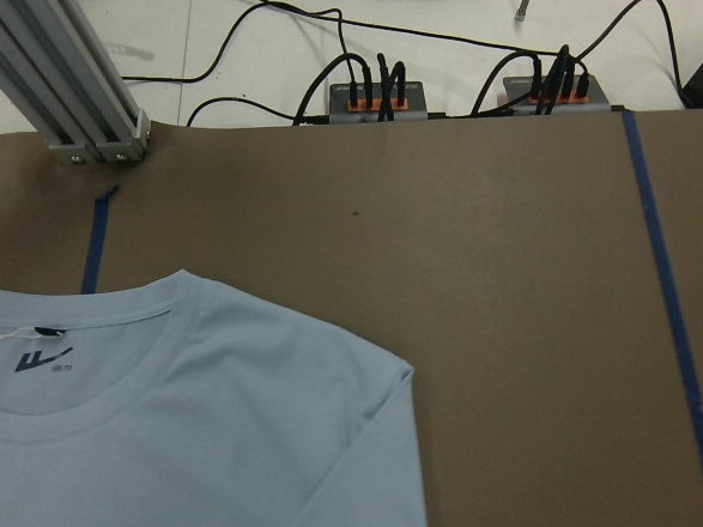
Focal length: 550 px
The distance between the lens and the spot at (679, 79) is 56.5 cm.
Judging by eye, the spot at (656, 224) is 39.4 cm from the camera.
From the lens, the spot at (504, 237) is about 39.4 cm away.
